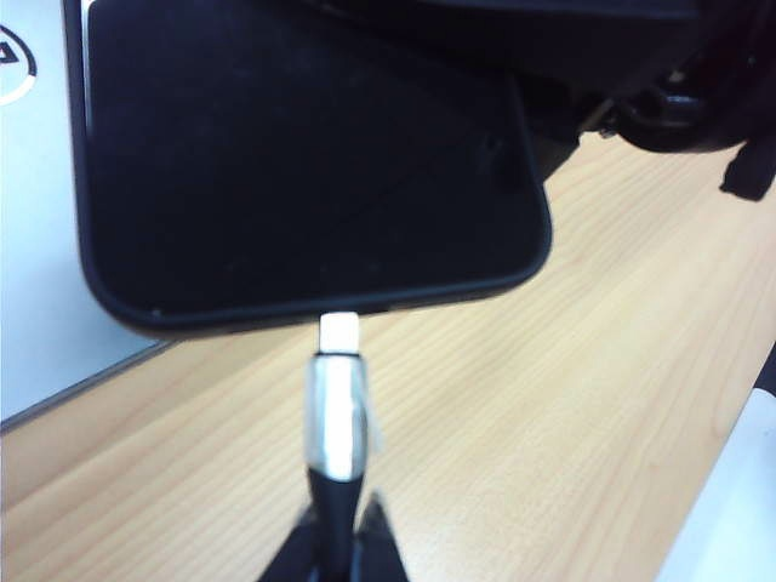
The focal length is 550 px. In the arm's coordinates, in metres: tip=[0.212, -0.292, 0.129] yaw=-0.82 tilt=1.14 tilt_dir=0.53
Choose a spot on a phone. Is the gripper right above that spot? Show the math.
Phone: at (304, 150)
Going straight down, the gripper lands at: (227, 573)
Gap right in the image: about -0.022 m, ignoring height (the point only appears right of the landing spot because of the viewpoint)
Gap up in the image: about 0.049 m
Image right, in the arm's axes = (cos(yaw), sin(yaw)) = (cos(-0.82), sin(-0.82)) = (0.682, -0.731)
Image up, in the arm's axes = (-sin(yaw), cos(yaw)) = (0.731, 0.682)
Move = gap right * image right + gap up * image up = -0.022 * (0.682, -0.731) + 0.049 * (0.731, 0.682) = (0.021, 0.050) m
Target = tip + move = (0.212, -0.292) + (0.021, 0.050) = (0.233, -0.242) m
Distance to move = sqrt(0.021^2 + 0.050^2) = 0.054 m
Lined up (within 0.02 m)? 0.054 >= 0.02, so no
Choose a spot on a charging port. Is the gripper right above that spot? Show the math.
Charging port: at (341, 306)
Going straight down, the gripper lands at: (227, 573)
Gap right in the image: about -0.012 m, ignoring height (the point only appears right of the landing spot because of the viewpoint)
Gap up in the image: about 0.025 m
Image right, in the arm's axes = (cos(yaw), sin(yaw)) = (cos(-0.82), sin(-0.82)) = (0.682, -0.731)
Image up, in the arm's axes = (-sin(yaw), cos(yaw)) = (0.731, 0.682)
Move = gap right * image right + gap up * image up = -0.012 * (0.682, -0.731) + 0.025 * (0.731, 0.682) = (0.010, 0.026) m
Target = tip + move = (0.212, -0.292) + (0.010, 0.026) = (0.222, -0.266) m
Distance to move = sqrt(0.010^2 + 0.026^2) = 0.028 m
Lined up (within 0.02 m)? 0.028 >= 0.02, so no
